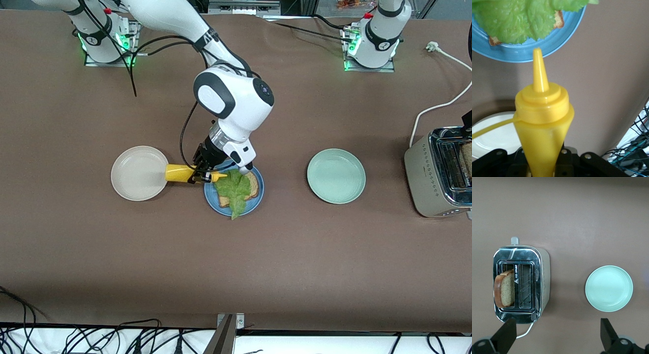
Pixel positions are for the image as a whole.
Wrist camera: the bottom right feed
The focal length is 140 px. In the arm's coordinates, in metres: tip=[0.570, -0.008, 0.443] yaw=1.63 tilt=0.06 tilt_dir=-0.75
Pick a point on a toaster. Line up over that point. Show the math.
Toaster: pixel (543, 280)
Spot straight below the gripper: (569, 268)
Offset right in the picture ~ -0.080 m
Offset up in the picture ~ -0.016 m
Picture right, in the arm's axes = (cos(yaw), sin(yaw)) = (cos(1.63), sin(1.63)) = (-0.059, 0.998)
Picture up, in the arm's axes = (-sin(yaw), cos(yaw)) = (-0.998, -0.059)
Move = offset right * picture right + offset up * picture up = -0.080 * (-0.059, 0.998) + (-0.016) * (-0.998, -0.059) = (0.021, -0.079) m
New position = tip + move = (0.570, -0.008) + (0.021, -0.079) = (0.591, -0.087) m
Distance to move = sqrt(0.021**2 + (-0.079)**2) = 0.082 m
Lined up before moving (within 0.02 m)? 0.082 >= 0.02, so no
